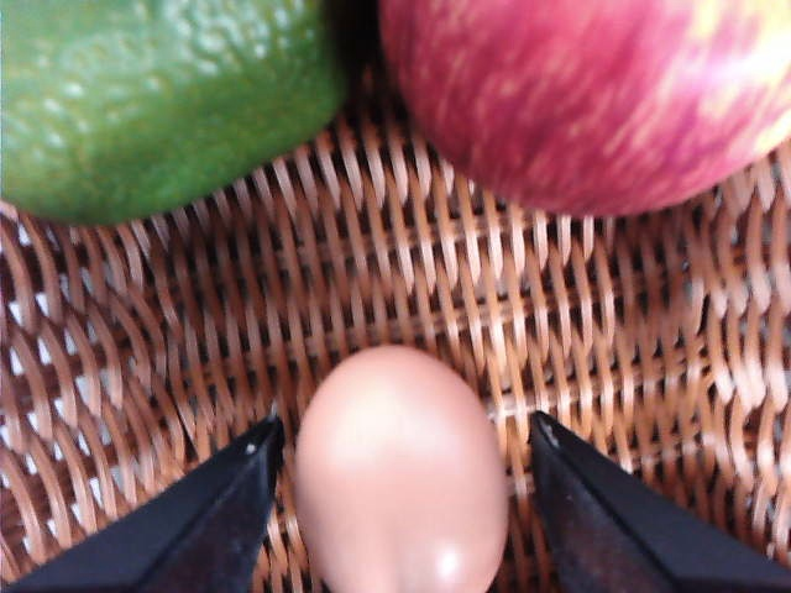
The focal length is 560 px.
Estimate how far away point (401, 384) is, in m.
0.106
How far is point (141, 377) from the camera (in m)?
0.132
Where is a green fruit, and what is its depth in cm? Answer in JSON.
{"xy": [162, 100], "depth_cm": 8.4}
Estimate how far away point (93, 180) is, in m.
0.092
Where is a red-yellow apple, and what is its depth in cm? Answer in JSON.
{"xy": [593, 93], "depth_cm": 6.0}
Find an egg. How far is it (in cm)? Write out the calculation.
Position in the image: (398, 475)
Endpoints: (296, 469), (504, 469)
Apparent span = 504 − 296 = 208 px
Actual span ≈ 4.0 cm
Depth = focal length × actual span / apparent span = 560 × 4.0 / 208 = 10.8 cm
